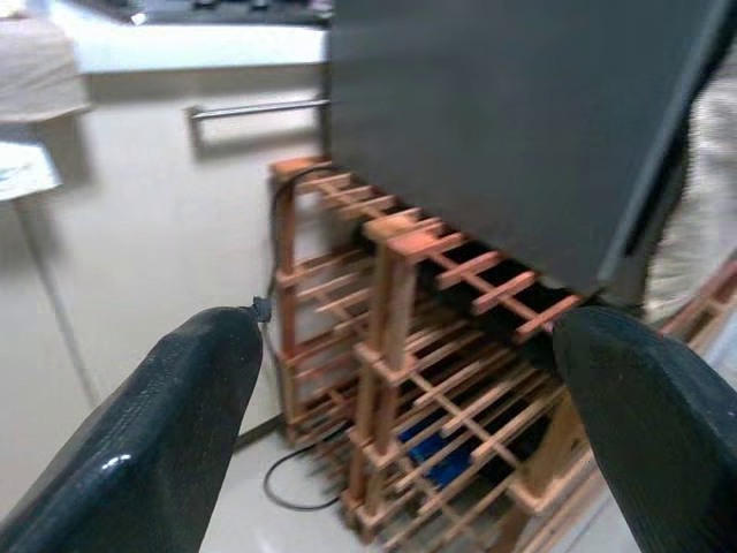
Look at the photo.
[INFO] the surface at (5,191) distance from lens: 427 millimeters
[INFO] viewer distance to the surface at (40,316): 540 millimeters
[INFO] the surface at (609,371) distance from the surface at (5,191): 522 millimeters
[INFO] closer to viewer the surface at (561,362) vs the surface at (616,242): The surface at (561,362)
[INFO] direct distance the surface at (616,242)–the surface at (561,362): 321 millimeters
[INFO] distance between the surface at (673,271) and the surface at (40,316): 647 millimeters
